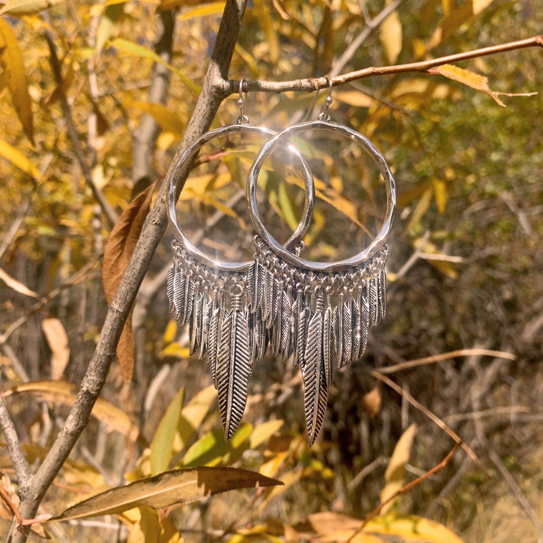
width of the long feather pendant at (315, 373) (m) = 0.007
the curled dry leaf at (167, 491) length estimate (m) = 0.065
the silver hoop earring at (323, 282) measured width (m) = 0.035
